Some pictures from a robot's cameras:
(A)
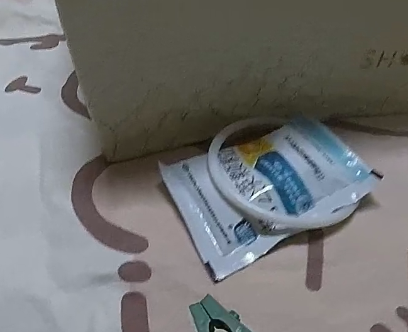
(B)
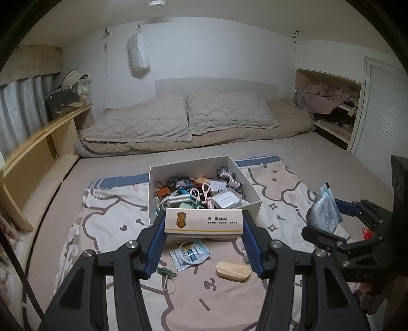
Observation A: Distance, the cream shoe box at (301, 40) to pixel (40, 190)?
160 mm
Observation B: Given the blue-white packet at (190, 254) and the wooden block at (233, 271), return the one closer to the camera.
the wooden block
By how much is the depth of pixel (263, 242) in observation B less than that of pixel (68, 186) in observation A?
134 mm
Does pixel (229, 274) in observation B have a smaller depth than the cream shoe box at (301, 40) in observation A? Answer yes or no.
no
